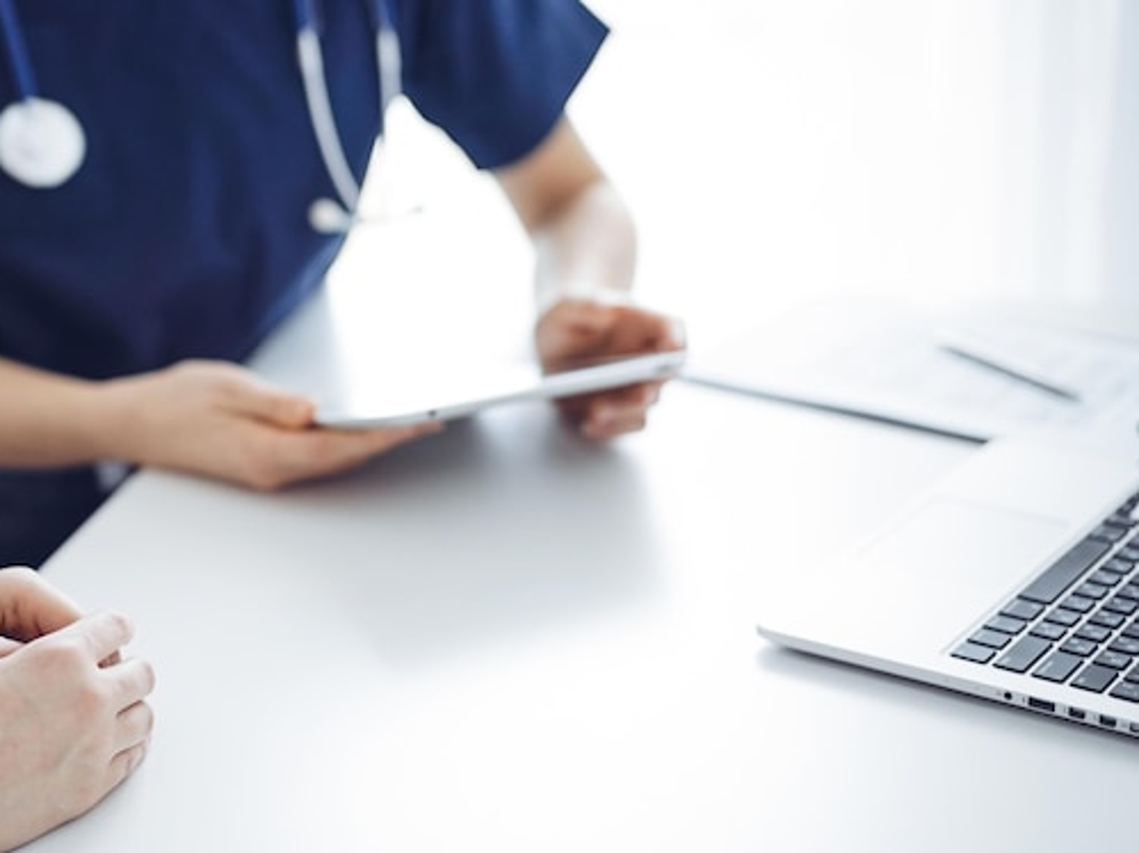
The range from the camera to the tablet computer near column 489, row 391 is 1.37 m.
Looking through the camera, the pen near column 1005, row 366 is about 1.46 m away.
